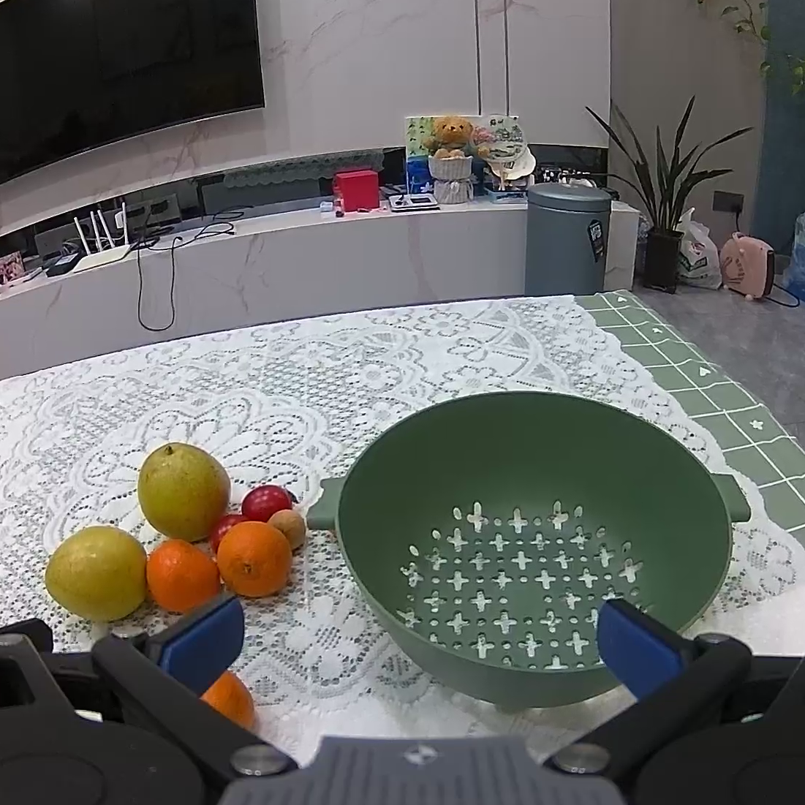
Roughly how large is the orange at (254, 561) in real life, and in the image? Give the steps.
Real size ≈ 4.4 cm
Edge pixels: (254, 521), (254, 596)
Size in pixels = 596 - 521 = 75 px
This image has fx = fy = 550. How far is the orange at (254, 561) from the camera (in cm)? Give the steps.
Depth = focal length × real size / size in pixels = 550 × 4.4 / 75 = 32.3 cm
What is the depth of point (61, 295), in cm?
143.6
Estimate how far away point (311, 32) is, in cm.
129.6
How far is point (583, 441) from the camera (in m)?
0.334
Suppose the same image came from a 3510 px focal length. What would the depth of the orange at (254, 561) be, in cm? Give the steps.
Depth = focal length × real size / size in pixels = 3510 × 4.4 / 75 = 205.9 cm
